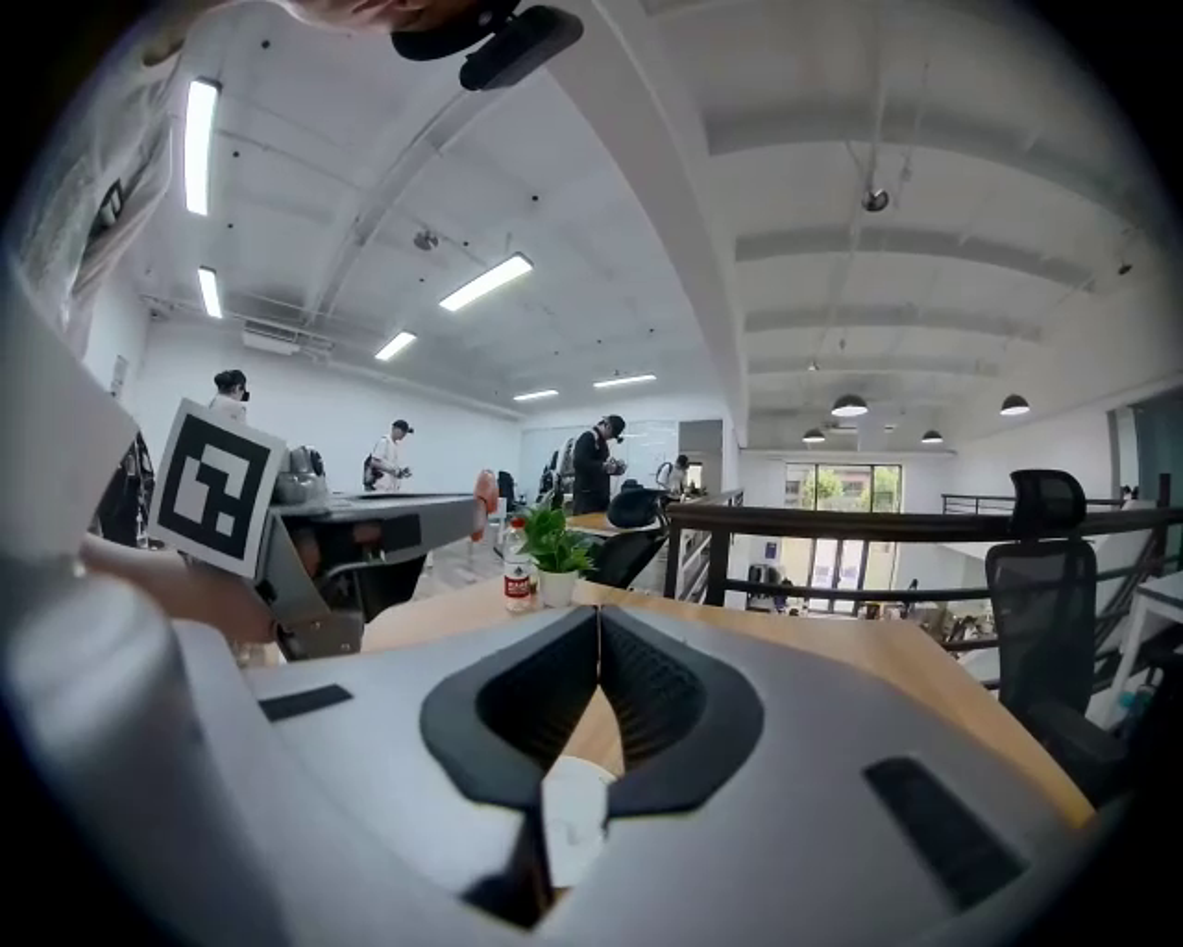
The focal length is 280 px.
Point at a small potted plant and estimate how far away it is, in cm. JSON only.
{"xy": [557, 550], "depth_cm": 65.7}
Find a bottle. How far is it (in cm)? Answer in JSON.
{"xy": [514, 541], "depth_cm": 63.2}
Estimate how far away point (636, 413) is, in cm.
577.4
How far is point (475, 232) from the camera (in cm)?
231.2
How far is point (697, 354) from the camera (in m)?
5.112
